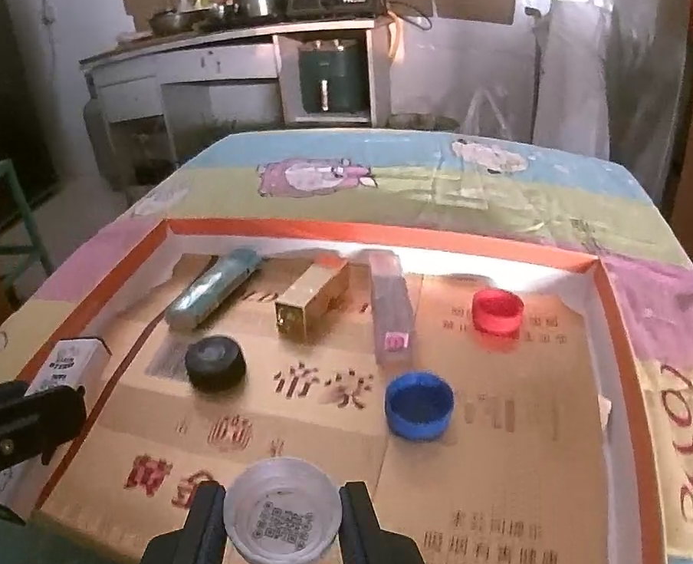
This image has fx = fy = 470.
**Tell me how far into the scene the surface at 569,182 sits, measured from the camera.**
roughly 46 centimetres

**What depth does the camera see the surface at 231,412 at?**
roughly 21 centimetres

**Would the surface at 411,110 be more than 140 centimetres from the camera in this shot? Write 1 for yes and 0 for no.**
1

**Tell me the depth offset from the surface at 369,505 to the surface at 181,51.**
roughly 145 centimetres

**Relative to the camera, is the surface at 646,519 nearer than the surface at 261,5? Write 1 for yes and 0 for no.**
1

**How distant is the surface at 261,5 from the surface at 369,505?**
roughly 181 centimetres

